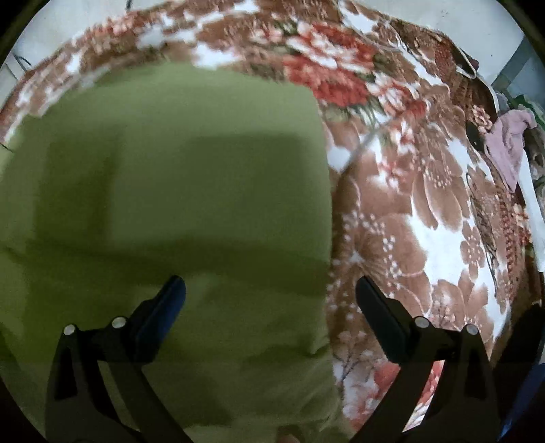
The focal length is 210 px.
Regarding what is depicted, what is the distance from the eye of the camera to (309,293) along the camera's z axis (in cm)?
13.1

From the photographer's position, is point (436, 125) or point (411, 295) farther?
point (436, 125)

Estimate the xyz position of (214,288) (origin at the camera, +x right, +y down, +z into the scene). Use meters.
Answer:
(-0.036, 0.041, 0.121)

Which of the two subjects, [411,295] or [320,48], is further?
[320,48]

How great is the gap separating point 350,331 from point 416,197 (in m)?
0.169

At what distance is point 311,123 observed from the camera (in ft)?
0.616

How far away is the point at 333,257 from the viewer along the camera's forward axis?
0.529ft

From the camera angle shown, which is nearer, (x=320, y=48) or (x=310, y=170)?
(x=310, y=170)

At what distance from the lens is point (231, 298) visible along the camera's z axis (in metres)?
0.121

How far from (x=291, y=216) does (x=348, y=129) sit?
0.483ft

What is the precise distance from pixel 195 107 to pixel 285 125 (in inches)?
3.27

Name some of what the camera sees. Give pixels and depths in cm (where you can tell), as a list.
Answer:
- green garment (177,190)
- floral blanket (408,211): 19.3 cm

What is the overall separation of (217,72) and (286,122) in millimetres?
97

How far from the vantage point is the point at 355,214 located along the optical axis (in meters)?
0.165

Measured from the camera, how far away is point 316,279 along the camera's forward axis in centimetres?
13.5

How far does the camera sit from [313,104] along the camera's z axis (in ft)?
0.661

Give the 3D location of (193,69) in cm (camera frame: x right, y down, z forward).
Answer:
(-8.3, -16.0, 16.6)

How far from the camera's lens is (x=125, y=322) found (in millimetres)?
61
